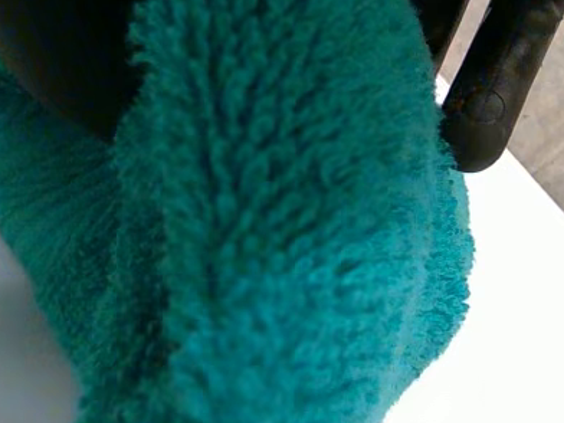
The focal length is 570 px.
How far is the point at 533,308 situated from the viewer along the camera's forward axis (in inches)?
11.74

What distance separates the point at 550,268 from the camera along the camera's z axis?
0.380 m

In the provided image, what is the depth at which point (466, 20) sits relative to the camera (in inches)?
25.84

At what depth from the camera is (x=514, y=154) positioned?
622 mm

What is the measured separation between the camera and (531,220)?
17.44 inches

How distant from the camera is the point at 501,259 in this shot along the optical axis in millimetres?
317

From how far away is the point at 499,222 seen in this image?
1.207 feet

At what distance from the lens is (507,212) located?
1.324ft
